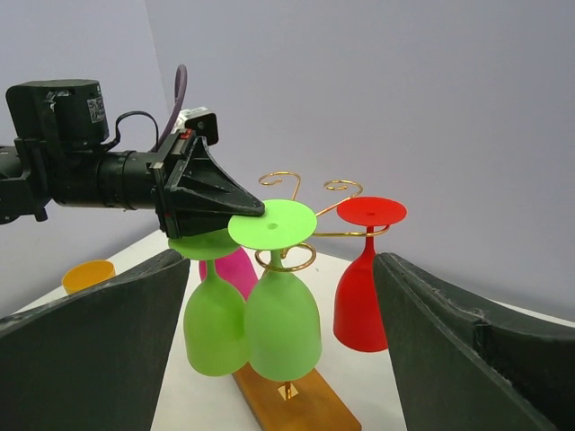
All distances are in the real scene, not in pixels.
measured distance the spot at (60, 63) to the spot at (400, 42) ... 28.3 in.
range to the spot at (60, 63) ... 30.3 in.
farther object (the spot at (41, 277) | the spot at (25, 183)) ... The spot at (41, 277).
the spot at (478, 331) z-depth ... 2.8 in.
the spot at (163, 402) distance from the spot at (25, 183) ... 16.7 in.
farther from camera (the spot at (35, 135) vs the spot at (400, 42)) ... The spot at (400, 42).
